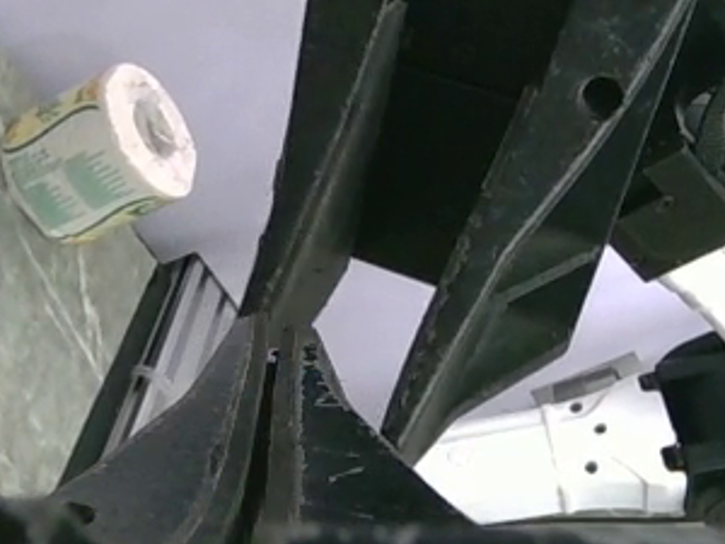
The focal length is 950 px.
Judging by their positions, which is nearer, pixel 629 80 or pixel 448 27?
pixel 629 80

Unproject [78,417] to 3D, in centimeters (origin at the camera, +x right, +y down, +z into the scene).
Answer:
(-18.4, 9.4, 60.9)

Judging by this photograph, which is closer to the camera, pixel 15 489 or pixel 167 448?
pixel 167 448

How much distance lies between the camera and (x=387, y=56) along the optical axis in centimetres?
18.6

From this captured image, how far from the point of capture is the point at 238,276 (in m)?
0.84

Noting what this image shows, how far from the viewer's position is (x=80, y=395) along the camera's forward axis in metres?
0.62

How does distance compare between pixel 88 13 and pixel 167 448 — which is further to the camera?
pixel 88 13

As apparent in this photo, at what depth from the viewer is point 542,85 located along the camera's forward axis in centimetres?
17.4

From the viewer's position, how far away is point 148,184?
0.61m

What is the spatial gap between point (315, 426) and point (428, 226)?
12.6 centimetres

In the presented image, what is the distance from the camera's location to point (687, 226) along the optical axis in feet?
1.02

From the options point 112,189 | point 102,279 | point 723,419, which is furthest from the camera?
point 102,279

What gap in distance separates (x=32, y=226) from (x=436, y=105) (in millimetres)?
487

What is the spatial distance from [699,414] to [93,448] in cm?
36.9

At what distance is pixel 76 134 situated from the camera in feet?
1.96

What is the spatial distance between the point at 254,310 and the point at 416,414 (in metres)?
0.03

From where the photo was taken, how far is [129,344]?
69.3 cm

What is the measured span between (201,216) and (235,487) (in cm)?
72.6

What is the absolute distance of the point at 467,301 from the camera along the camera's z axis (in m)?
0.16

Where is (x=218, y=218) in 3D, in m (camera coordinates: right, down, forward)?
(-0.122, -0.046, 0.798)

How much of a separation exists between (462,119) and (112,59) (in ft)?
1.86

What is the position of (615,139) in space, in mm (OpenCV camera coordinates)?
(50, -27, 189)

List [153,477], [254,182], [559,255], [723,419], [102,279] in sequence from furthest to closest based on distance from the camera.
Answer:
[254,182], [102,279], [723,419], [559,255], [153,477]
